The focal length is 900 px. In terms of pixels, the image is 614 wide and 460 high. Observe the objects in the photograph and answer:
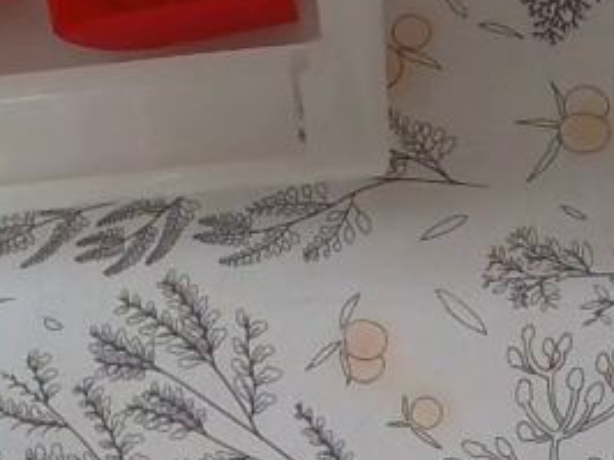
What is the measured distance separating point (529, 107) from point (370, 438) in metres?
0.080

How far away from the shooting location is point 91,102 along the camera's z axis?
0.160 metres

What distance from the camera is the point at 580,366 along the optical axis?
19.1cm

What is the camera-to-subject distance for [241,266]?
0.199 meters

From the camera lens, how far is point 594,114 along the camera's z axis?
0.197m

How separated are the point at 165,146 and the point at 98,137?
0.039 feet

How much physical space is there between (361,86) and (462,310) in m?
0.061

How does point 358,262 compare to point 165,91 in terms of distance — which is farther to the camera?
point 358,262

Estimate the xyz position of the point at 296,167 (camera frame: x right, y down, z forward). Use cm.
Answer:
(-0.2, -1.1, 16.9)

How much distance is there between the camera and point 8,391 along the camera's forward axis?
0.200 m

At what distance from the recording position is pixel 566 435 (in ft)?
0.621

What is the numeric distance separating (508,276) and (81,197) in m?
0.090

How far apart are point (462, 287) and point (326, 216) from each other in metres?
0.034

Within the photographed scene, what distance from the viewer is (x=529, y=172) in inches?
7.73

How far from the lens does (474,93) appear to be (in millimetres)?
199

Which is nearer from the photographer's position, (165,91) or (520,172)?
(165,91)

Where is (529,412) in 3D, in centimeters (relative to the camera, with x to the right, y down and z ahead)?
(4.8, 3.9, 19.0)

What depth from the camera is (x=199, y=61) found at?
0.158 meters

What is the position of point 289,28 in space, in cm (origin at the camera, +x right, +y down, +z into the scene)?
(-0.3, -4.2, 19.3)

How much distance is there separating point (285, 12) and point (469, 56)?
0.043 m

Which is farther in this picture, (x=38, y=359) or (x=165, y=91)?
(x=38, y=359)
